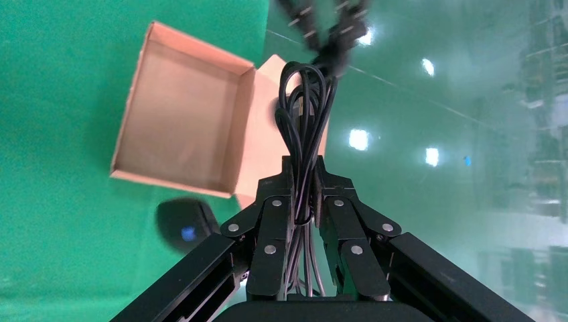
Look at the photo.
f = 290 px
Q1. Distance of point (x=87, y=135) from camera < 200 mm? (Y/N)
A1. N

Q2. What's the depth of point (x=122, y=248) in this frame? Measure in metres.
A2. About 0.426 m

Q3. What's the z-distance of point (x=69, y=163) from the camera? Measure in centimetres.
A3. About 40.3 cm

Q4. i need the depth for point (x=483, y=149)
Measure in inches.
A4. About 43.3 in

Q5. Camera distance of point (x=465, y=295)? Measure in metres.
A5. About 0.073 m

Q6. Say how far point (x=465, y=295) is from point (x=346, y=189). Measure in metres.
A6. About 0.058 m

